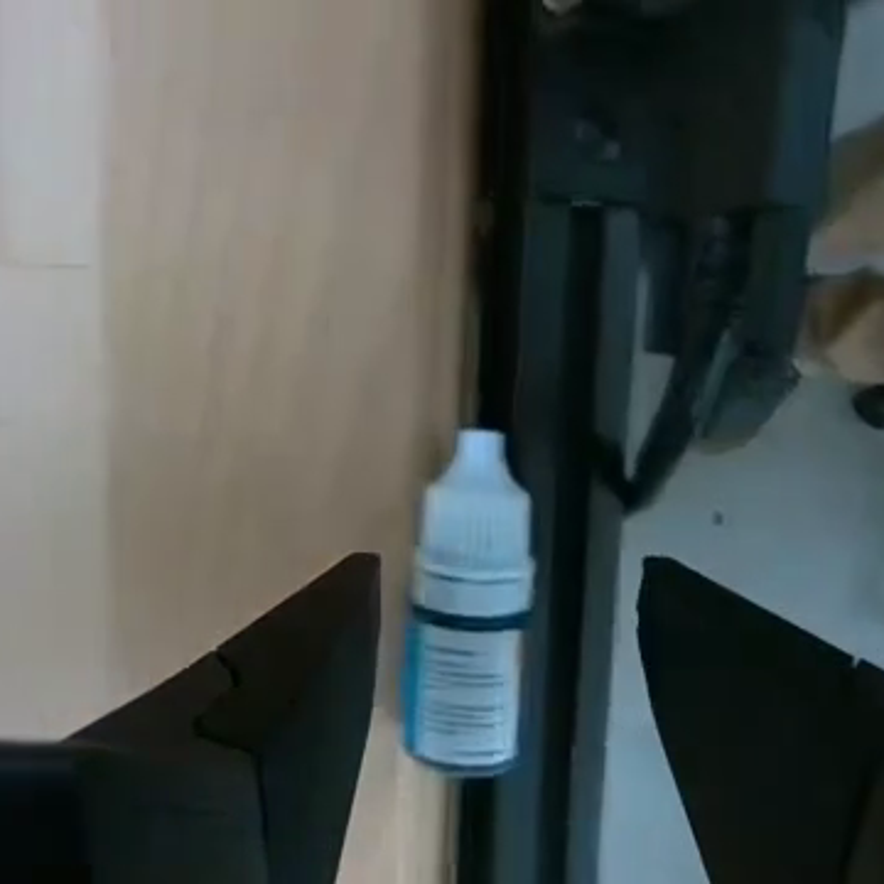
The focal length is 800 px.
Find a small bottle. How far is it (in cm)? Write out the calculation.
Position in the image: (470, 593)
Endpoints: (453, 775), (487, 430)
Size in the image = √((487 - 453)² + (775 - 430)²) = 347 px
Physical size ≈ 5.0 cm
Distance from the camera = focal length · physical size / size in the image = 800 · 5.0 / 347 = 11.5 cm
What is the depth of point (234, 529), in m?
0.12
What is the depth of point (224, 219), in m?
0.12
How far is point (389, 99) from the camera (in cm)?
12.0
